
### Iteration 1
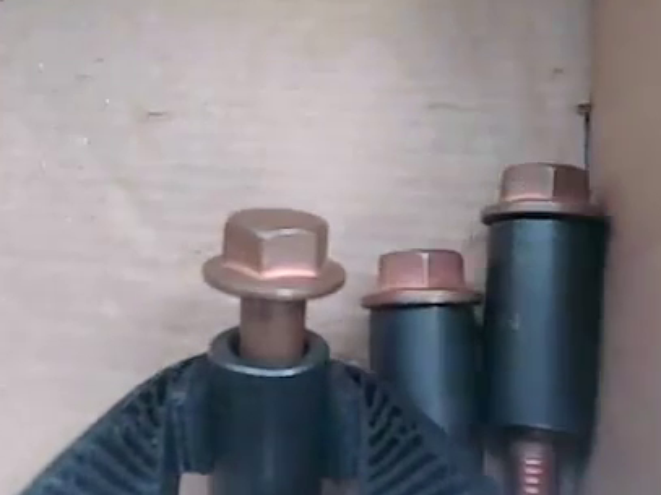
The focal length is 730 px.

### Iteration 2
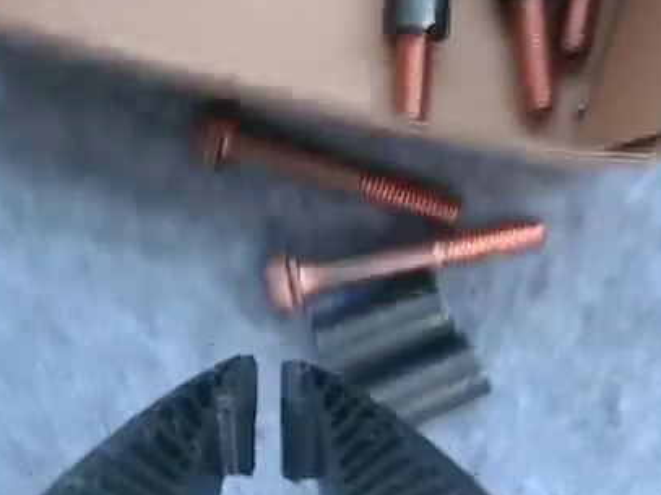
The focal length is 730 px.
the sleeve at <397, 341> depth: 19 centimeters.
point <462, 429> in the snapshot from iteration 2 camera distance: 21 centimeters.
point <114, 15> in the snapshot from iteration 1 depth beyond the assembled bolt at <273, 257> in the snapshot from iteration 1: 6 centimeters.
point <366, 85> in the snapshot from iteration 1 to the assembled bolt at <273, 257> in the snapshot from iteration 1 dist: 6 centimeters.
